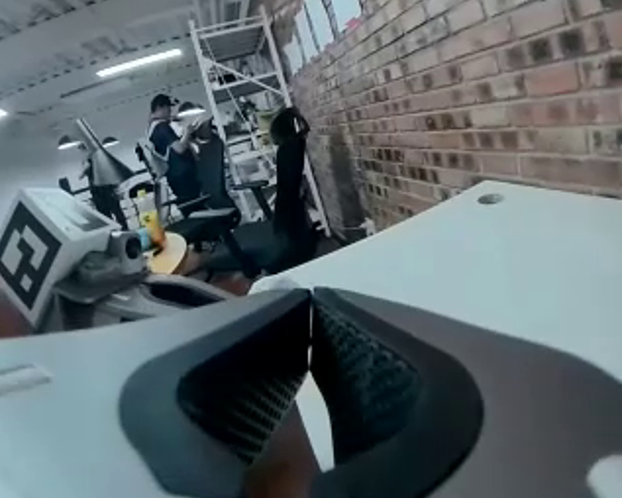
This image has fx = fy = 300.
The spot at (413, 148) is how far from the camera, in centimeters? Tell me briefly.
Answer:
The spot at (413, 148) appears at a camera distance of 94.5 centimeters.
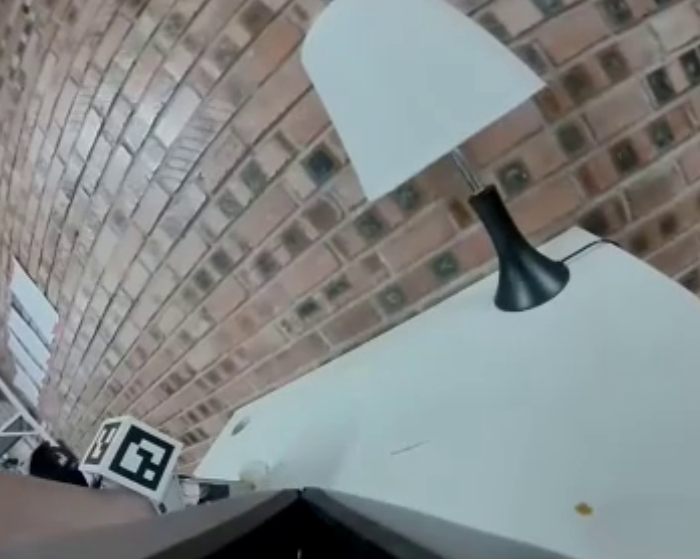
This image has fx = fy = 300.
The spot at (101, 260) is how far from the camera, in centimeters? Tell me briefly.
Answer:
The spot at (101, 260) appears at a camera distance of 62.0 centimeters.
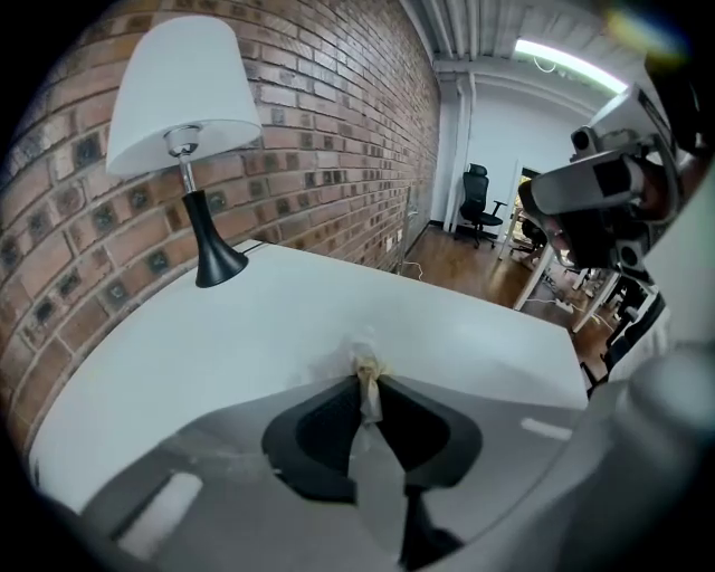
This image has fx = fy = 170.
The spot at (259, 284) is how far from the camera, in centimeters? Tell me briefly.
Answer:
The spot at (259, 284) appears at a camera distance of 20.8 centimeters.
